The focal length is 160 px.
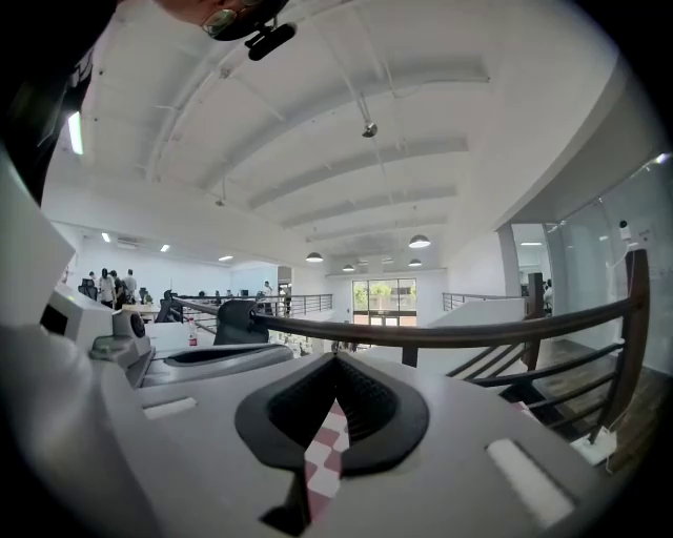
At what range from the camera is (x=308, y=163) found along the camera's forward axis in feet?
9.062

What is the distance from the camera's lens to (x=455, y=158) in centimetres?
224.3

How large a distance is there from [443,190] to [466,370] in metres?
3.741

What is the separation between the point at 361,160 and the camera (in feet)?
8.879

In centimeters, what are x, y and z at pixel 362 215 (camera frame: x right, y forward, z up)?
(70.6, 435.1, 159.8)

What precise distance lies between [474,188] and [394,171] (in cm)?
163.4

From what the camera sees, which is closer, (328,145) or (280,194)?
(328,145)

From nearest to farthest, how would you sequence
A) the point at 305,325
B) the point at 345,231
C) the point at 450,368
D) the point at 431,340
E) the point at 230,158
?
the point at 431,340 < the point at 305,325 < the point at 450,368 < the point at 230,158 < the point at 345,231

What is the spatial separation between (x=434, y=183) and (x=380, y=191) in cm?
129.5

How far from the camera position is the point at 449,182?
9.497 feet

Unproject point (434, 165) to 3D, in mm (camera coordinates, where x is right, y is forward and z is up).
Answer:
(1946, 2538, 2134)

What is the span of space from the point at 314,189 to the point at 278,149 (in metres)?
1.313

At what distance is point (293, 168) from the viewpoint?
9.387ft

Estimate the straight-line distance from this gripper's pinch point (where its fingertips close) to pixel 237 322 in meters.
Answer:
0.885

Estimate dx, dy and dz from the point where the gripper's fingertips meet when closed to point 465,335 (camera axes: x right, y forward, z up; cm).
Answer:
(45.8, 34.4, -17.2)

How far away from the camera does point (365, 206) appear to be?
155.45 inches

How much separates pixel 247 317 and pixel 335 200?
3852 millimetres

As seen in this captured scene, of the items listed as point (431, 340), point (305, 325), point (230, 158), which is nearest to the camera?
point (431, 340)

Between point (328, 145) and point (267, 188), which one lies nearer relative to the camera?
point (328, 145)

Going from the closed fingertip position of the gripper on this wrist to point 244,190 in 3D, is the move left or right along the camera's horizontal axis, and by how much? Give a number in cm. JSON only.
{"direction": "left", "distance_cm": 223.7}

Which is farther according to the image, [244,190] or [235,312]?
[244,190]

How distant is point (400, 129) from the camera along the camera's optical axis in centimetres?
197.3

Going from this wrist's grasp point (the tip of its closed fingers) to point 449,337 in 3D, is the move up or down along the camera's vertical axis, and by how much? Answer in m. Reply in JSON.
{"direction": "down", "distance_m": 0.181}

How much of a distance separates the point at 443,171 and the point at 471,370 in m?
3.568

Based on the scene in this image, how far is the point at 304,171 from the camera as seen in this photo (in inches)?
117.09

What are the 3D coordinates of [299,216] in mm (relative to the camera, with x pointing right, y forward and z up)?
(-1161, 4609, 1672)

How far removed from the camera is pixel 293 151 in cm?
241.9
